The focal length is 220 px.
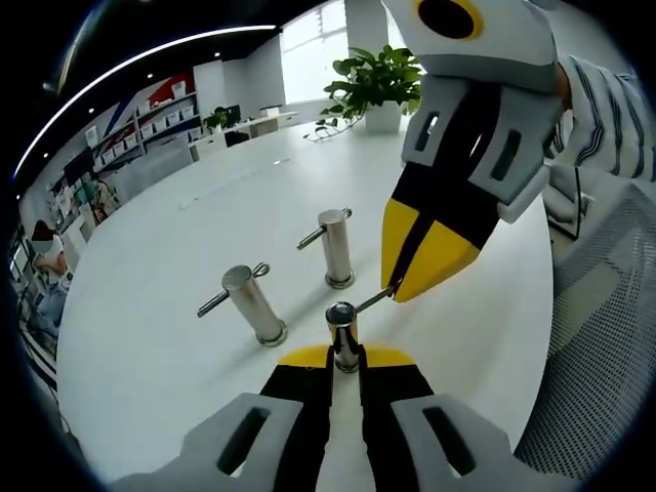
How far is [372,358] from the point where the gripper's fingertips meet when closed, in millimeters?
33

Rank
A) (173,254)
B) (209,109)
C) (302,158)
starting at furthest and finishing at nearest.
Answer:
(209,109)
(302,158)
(173,254)

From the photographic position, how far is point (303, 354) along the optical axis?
9.2 centimetres

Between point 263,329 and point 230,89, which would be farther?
point 230,89

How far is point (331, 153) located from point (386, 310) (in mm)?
459

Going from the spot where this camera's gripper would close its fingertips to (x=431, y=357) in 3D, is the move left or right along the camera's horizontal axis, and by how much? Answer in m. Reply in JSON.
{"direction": "right", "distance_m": 0.058}

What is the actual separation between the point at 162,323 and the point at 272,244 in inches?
6.09

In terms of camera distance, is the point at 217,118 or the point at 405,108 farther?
the point at 217,118

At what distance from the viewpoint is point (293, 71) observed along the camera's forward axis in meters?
2.85

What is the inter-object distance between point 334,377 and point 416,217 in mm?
109

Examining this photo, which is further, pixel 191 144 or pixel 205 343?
pixel 191 144

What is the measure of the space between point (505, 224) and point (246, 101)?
226.35 inches

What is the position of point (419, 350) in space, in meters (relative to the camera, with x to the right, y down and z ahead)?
(0.054, 0.069, 0.133)

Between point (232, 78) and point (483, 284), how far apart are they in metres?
5.84

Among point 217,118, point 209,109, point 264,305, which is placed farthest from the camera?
point 209,109

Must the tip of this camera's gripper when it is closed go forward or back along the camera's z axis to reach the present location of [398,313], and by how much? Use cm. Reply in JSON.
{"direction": "forward", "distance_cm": 4.3}

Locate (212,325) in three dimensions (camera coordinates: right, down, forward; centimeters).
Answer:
(-11.2, 6.5, 15.6)

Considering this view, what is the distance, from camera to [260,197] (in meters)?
0.34

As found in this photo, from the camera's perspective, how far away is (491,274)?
17.6cm

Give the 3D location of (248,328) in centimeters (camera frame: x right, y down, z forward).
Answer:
(-7.5, 6.3, 15.5)

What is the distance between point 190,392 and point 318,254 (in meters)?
0.18

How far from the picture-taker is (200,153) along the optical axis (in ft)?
6.90

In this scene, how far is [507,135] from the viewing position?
0.203ft

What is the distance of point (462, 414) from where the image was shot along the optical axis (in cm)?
4.5

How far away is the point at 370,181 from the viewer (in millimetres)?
349

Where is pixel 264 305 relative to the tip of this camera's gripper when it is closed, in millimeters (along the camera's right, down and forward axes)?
(-51, -24, 10)

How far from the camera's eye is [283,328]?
0.15m
